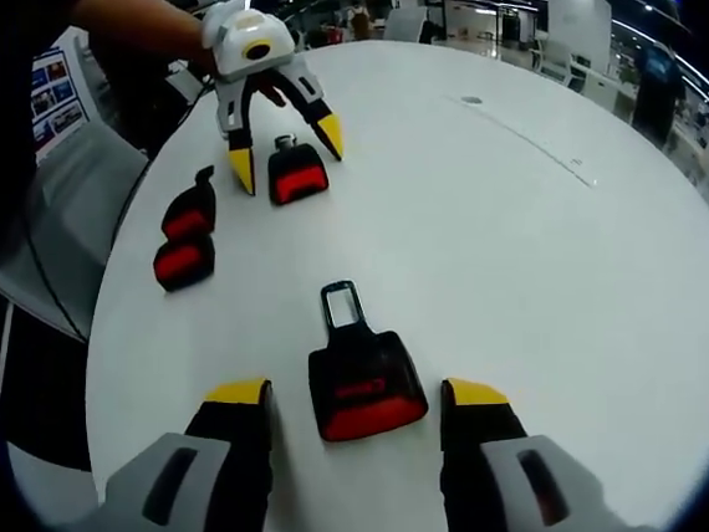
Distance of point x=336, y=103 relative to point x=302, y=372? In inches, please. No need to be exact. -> About 17 inches, straight-line.
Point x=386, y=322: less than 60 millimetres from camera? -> no
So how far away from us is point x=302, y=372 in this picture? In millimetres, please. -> Depth: 143 millimetres.
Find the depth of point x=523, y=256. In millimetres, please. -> It's about 172 millimetres away.
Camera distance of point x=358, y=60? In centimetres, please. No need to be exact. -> Somewhere near 68 centimetres.
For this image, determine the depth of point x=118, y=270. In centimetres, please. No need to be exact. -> Depth: 22 centimetres.
